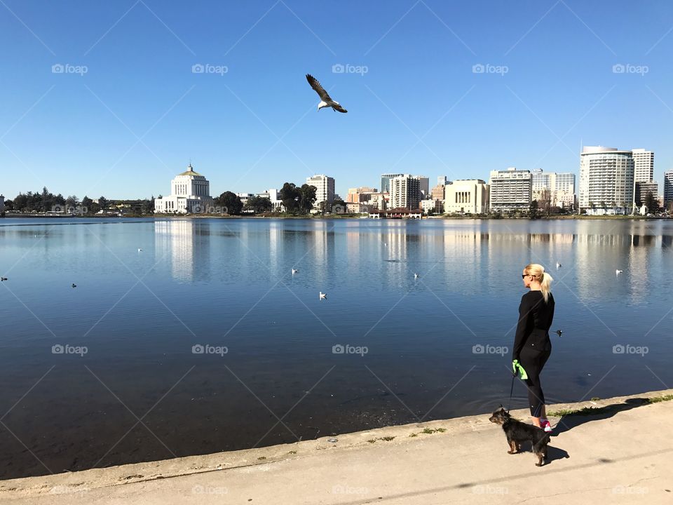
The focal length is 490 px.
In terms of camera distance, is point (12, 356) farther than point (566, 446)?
Yes

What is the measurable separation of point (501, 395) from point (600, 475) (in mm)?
5074

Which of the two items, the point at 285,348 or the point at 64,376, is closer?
the point at 64,376

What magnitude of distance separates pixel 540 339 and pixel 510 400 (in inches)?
161

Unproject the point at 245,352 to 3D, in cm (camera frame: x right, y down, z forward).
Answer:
(-279, 304, 1490)

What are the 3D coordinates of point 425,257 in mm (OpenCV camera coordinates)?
(8398, 494, 45969)

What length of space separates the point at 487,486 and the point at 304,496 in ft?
7.16

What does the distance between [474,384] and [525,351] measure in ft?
16.1

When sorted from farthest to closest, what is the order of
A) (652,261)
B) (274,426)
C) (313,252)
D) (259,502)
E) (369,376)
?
(313,252) > (652,261) > (369,376) > (274,426) > (259,502)

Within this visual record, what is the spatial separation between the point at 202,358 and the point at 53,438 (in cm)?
521

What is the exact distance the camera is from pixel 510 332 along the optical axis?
1752 cm

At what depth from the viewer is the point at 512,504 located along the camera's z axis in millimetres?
5512

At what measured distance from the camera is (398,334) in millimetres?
17094

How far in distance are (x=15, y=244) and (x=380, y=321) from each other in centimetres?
6015

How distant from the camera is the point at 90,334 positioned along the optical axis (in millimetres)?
17266

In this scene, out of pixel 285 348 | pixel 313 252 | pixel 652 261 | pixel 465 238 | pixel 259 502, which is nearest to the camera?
pixel 259 502

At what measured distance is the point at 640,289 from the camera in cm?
2712

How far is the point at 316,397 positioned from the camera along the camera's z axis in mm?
11109

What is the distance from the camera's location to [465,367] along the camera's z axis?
1328 cm

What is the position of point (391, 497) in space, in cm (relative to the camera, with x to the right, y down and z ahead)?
(64, 284, 566)

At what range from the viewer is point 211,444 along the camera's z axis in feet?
29.1

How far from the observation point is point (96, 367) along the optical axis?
13422 mm
